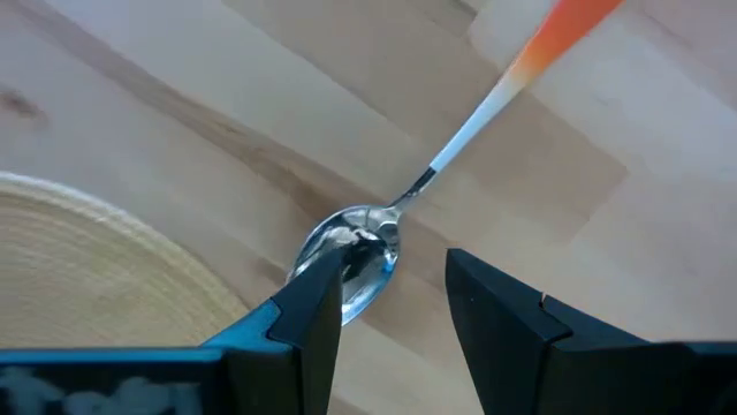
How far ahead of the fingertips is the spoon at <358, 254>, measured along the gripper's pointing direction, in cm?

5.5 centimetres

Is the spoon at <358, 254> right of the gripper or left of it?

left

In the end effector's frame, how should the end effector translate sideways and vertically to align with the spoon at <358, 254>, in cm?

1.4 centimetres left / 2.4 centimetres down

